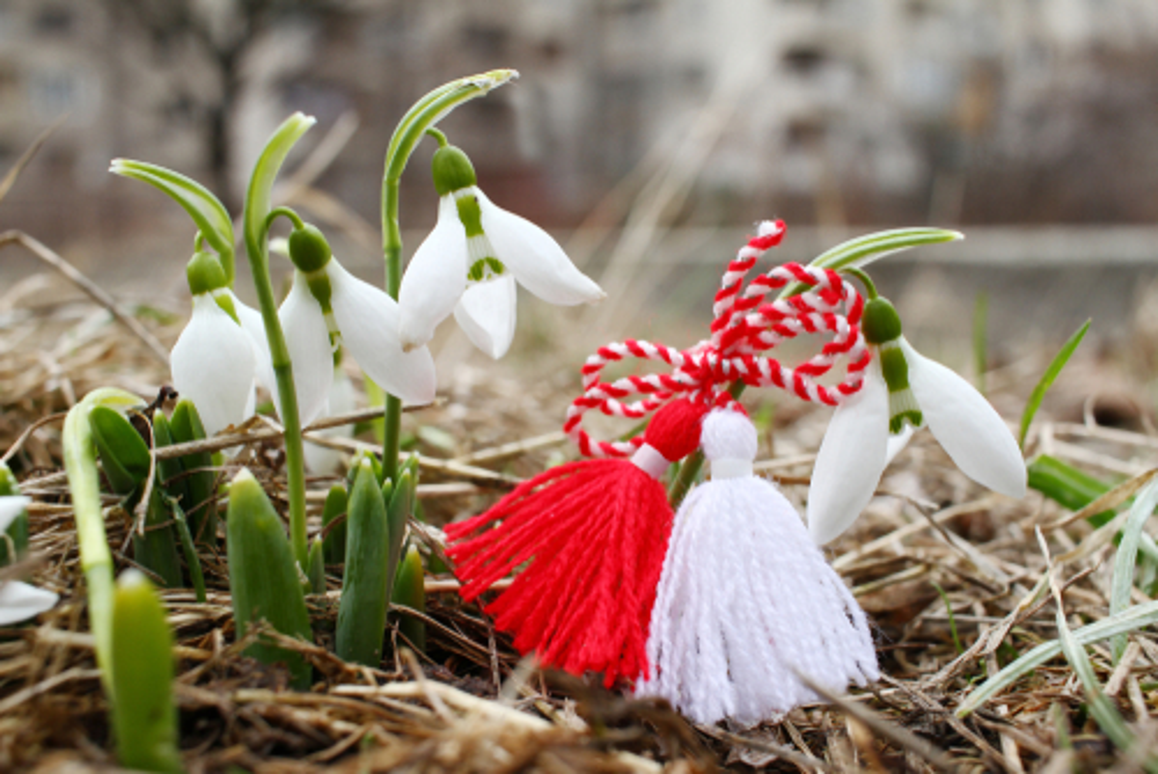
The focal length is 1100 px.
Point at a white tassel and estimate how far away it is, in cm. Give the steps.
Position in the image: (749, 599)
Endpoints: (719, 411), (767, 719)
Apparent size = √((767 − 719)² + (719 − 411)²) = 312 px
True size ≈ 3.8 cm
Depth = focal length × true size ÷ apparent size = 1100 × 3.8 ÷ 312 = 13.4 cm
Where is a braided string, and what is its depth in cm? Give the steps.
Position in the image: (735, 348)
Endpoints: (563, 422), (860, 297)
Apparent size = √((860 − 563)² + (422 − 297)²) = 322 px
True size ≈ 4.2 cm
Depth = focal length × true size ÷ apparent size = 1100 × 4.2 ÷ 322 = 14.3 cm
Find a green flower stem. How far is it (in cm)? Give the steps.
Position in the image: (274, 323)
Endpoints: (274, 133), (302, 564)
Apparent size = √((302 − 274)² + (564 − 133)²) = 432 px
True size ≈ 5.1 cm
Depth = focal length × true size ÷ apparent size = 1100 × 5.1 ÷ 432 = 13.0 cm
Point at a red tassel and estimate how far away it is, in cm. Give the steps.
Position in the image: (580, 555)
Endpoints: (517, 647), (686, 402)
Apparent size = √((686 − 517)² + (647 − 402)²) = 298 px
True size ≈ 3.8 cm
Depth = focal length × true size ÷ apparent size = 1100 × 3.8 ÷ 298 = 14.0 cm
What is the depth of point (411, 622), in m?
0.15
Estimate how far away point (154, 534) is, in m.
0.14
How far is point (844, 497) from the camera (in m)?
0.14
